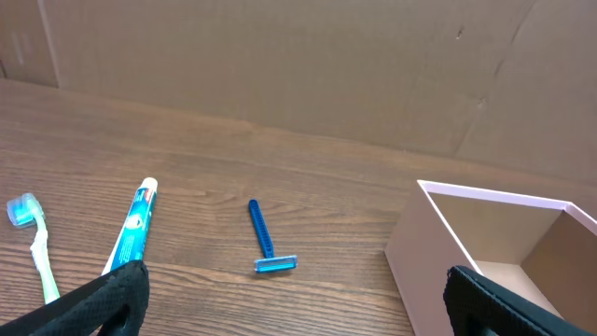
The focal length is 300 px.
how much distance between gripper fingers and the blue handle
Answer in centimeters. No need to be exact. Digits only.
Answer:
25
